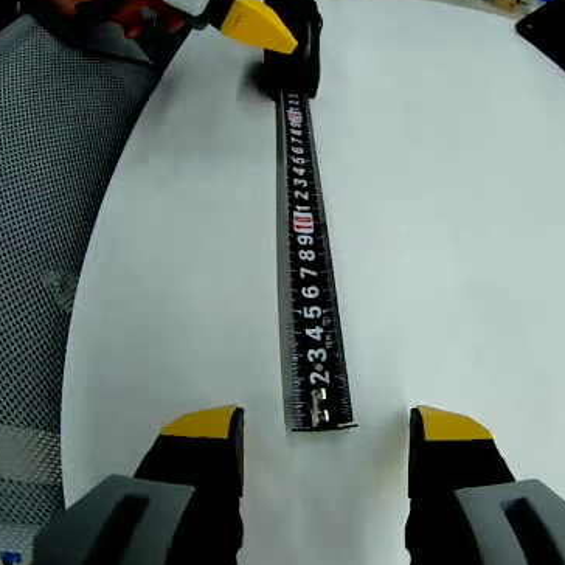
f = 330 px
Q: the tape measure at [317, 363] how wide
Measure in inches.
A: 1.0
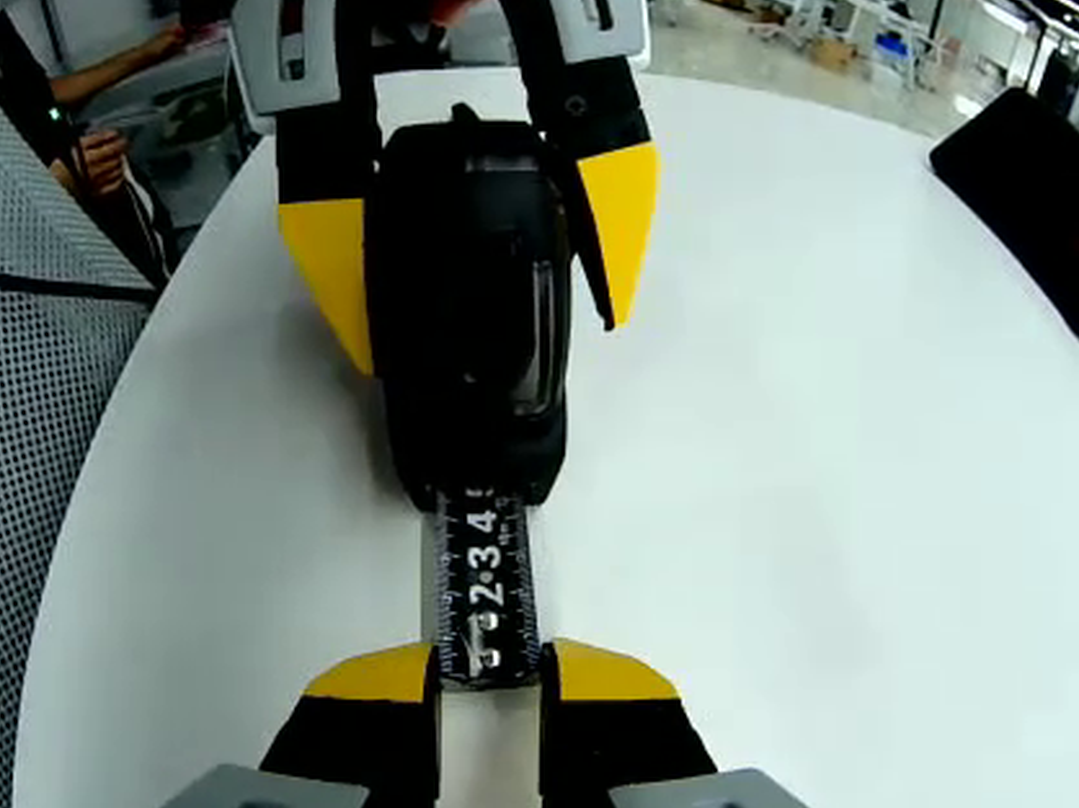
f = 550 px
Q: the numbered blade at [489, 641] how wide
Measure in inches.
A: 0.9
